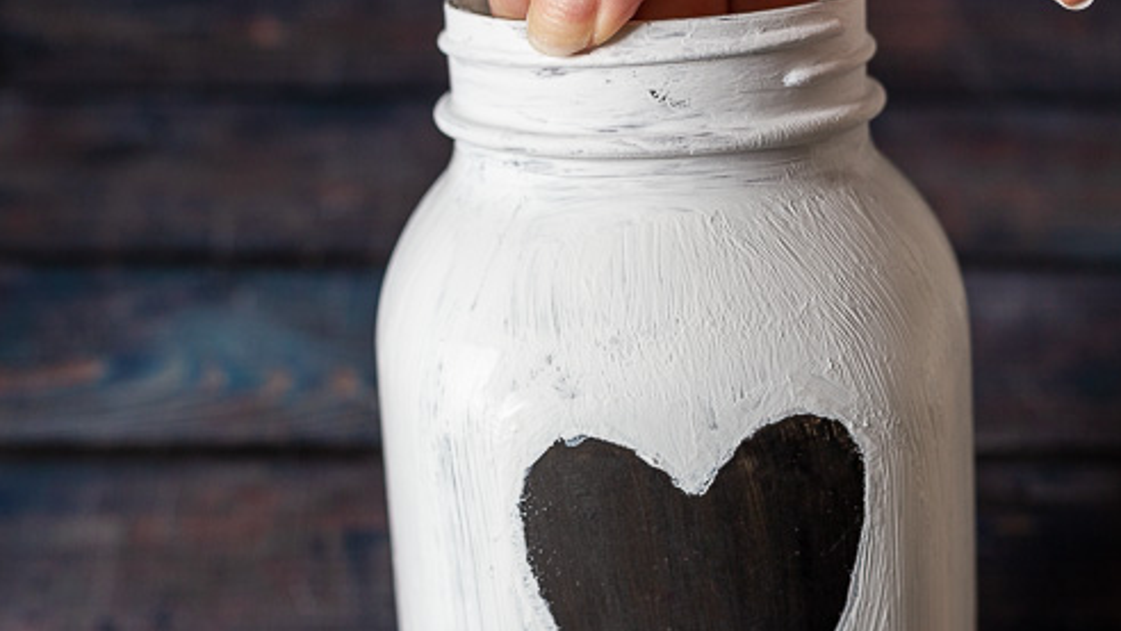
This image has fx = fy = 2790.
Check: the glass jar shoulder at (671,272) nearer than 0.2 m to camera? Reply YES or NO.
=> NO
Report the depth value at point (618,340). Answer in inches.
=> 17.4 in
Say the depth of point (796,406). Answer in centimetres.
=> 44.7 cm
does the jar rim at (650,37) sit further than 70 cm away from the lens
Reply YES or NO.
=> NO
